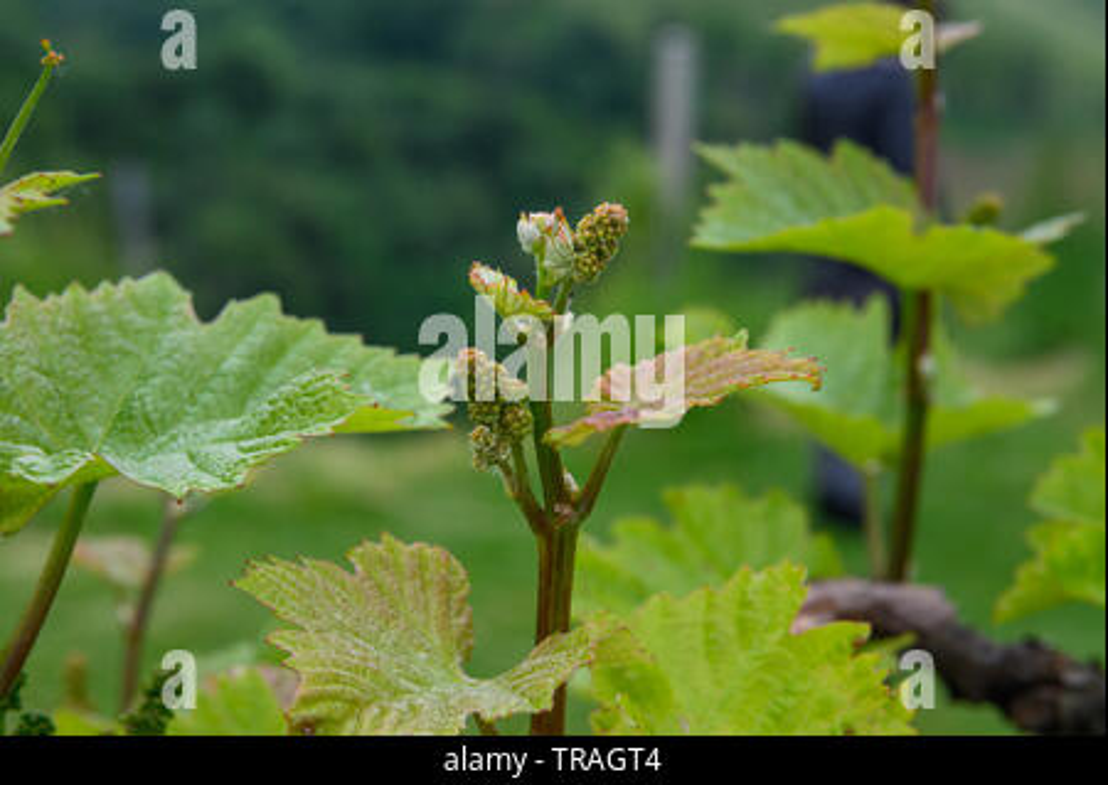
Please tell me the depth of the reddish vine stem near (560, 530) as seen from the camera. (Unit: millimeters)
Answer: The reddish vine stem near (560, 530) sits about 353 mm away.
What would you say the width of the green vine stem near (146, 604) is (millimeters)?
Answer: Somewhere near 4 mm.
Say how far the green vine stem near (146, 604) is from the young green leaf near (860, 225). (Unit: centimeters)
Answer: Roughly 26.0 cm.
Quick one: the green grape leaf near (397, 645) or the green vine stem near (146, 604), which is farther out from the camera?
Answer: The green vine stem, it's more distant.
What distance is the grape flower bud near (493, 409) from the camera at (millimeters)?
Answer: Approximately 328 mm.
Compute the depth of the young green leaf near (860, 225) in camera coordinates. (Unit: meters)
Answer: Around 0.477 m.
